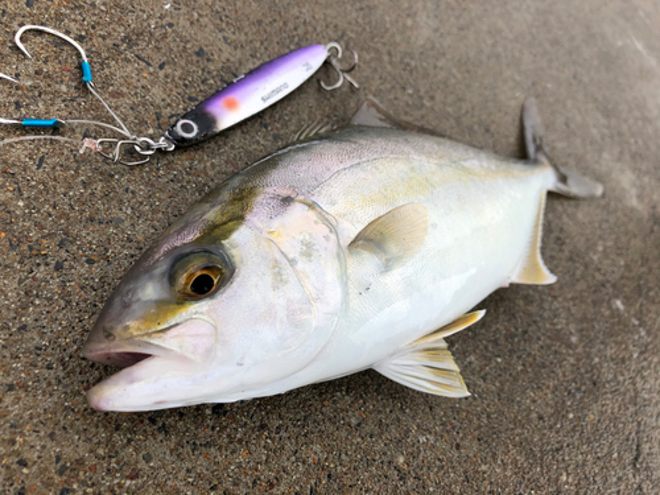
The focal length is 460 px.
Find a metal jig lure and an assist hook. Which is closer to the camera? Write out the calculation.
Metal jig lure: at (256, 93), depth ≈ 20.5 cm
Assist hook: at (82, 64), depth ≈ 18.3 cm
Compare the depths: 18.3 < 20.5
Answer: assist hook
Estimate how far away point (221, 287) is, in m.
0.128
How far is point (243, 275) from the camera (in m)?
0.130
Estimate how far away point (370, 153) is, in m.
0.171
